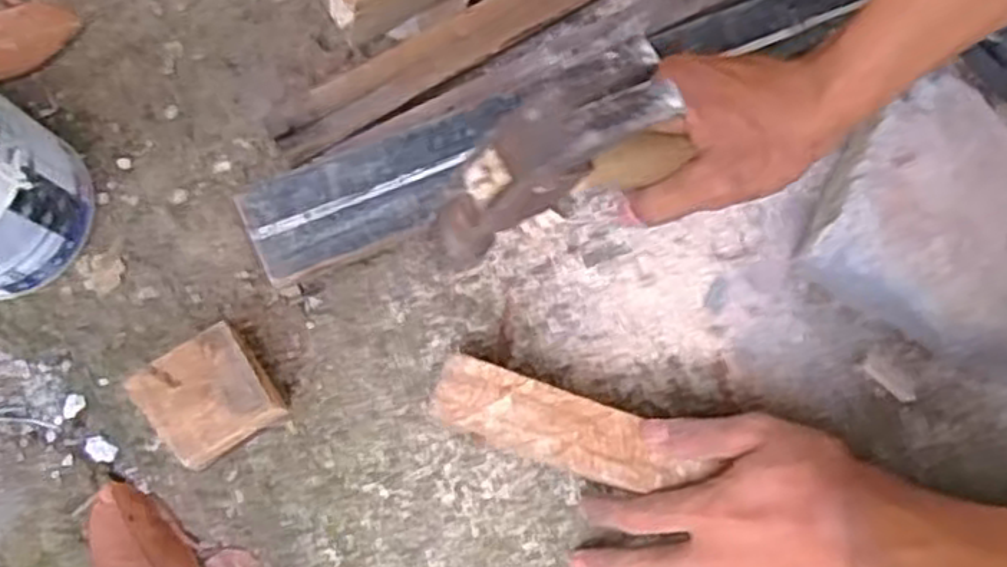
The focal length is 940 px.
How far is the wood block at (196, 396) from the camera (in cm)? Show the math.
Opposite edges: (150, 429), (259, 359)
Physical size ≈ 7.4 cm
Size in the image = √((259 − 150)² + (429 − 359)²) = 130 px
Distance from the camera = focal length × physical size ÷ size in the image = 940 × 7.4 ÷ 130 = 53.5 cm
